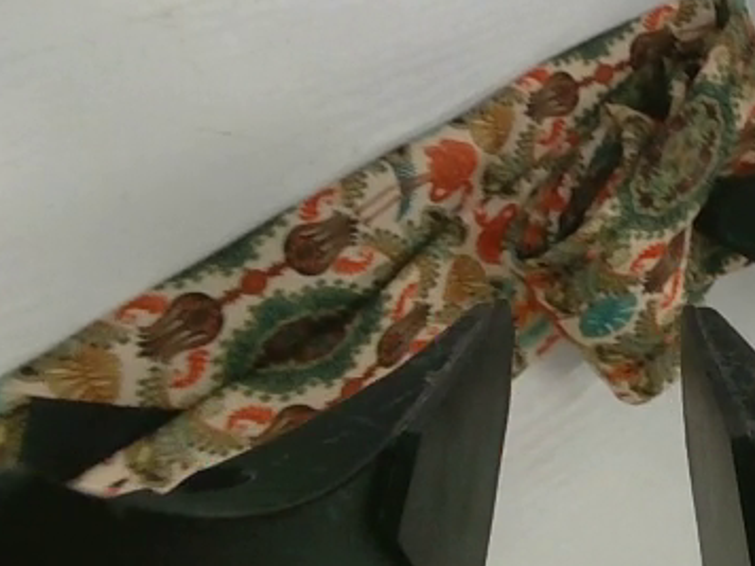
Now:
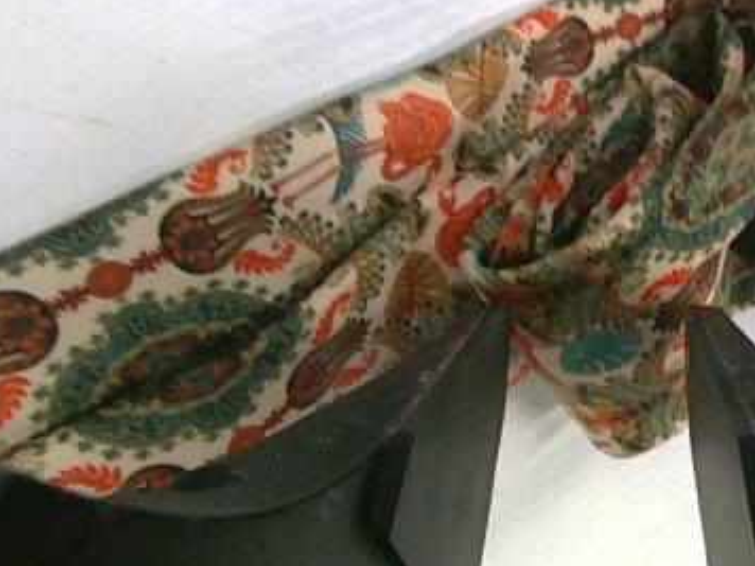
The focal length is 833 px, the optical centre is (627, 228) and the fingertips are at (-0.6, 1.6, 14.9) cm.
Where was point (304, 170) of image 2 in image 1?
[376, 199]
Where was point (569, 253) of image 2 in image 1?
[572, 239]
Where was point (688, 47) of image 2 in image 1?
[647, 85]
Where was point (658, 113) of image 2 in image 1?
[623, 135]
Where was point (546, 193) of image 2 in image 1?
[551, 205]
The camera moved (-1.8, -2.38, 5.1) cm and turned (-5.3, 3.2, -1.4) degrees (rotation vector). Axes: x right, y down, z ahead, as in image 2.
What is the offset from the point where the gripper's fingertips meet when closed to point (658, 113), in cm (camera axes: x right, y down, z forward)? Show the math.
In image 1: (623, 135)
Lens distortion: small
With the camera's turn undone = (623, 135) rotated by (5.3, -3.2, 1.4) degrees = (579, 55)
Parallax in x = 579 - 658 = -79 px
Pixels from centre = 579 - 627 = -48 px
Depth = (focal length * move right - pixels from centre * move ahead) / parallax = (833 * (-1.8) - (-48) * 5.1) / (-79) = (-1499.4 - (-244.8)) / (-79) = -1254.6 / (-79) = 15.9 cm
Right of the camera = (x - centre x) * depth / focal length = (658 - 627) * 15.9 / 833 = 0.6 cm
Down from the camera = (y - centre y) * depth / focal length = (113 - 228) * 15.9 / 833 = -2.2 cm
From the fingertips = (right, down, depth) - fingertips = (0.6, -2.2, 15.9) - (-0.6, 1.6, 14.9) = (1.2, -3.8, 1.0) cm
Is that point where the fingertips would close? no
